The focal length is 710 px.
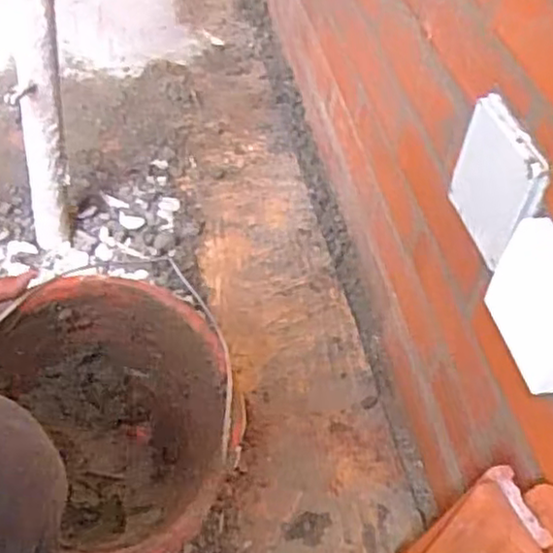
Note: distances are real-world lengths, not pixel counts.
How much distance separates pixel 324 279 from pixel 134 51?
0.64 metres

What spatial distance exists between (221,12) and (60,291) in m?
0.97

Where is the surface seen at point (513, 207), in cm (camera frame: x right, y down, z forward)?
(17.3, -5.1, 51.7)

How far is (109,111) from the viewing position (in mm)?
1123

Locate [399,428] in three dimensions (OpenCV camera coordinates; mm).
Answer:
(134, 165, 780)

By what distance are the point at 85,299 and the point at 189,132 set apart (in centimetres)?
54.0

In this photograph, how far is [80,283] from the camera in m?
0.61

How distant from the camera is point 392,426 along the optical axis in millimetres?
781

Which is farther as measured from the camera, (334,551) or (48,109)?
(48,109)

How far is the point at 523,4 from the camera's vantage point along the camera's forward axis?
0.51 meters

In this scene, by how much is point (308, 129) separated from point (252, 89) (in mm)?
133

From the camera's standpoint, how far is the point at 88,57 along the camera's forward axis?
3.973 feet

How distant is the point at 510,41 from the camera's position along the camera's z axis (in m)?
0.52

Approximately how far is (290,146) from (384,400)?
47.3cm

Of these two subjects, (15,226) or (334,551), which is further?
(15,226)

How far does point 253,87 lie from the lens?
1.19 metres

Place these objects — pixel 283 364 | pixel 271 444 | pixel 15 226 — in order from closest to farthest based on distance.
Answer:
pixel 271 444, pixel 283 364, pixel 15 226

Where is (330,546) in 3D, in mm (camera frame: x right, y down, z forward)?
(51, 256, 681)

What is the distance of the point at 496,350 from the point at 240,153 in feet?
2.02

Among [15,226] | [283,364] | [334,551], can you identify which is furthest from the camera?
[15,226]

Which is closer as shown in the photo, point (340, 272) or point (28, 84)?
point (28, 84)

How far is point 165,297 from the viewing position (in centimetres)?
62.5

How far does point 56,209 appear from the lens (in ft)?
2.87
